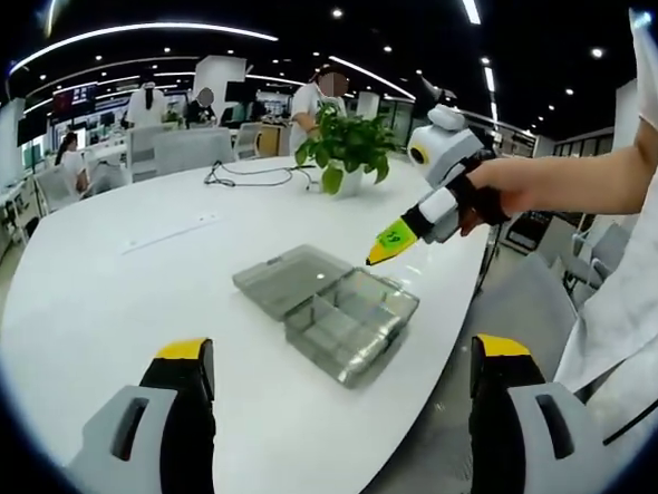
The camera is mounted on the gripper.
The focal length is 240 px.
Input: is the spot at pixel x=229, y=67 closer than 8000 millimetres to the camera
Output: yes
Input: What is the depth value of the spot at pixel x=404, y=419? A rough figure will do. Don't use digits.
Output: two hundred one millimetres
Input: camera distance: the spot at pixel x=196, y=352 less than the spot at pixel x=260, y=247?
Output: yes
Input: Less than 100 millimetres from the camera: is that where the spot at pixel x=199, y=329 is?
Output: no
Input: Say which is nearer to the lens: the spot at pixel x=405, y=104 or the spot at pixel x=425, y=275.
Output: the spot at pixel x=425, y=275
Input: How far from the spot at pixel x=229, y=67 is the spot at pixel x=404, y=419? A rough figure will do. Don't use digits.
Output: six thousand twenty-four millimetres
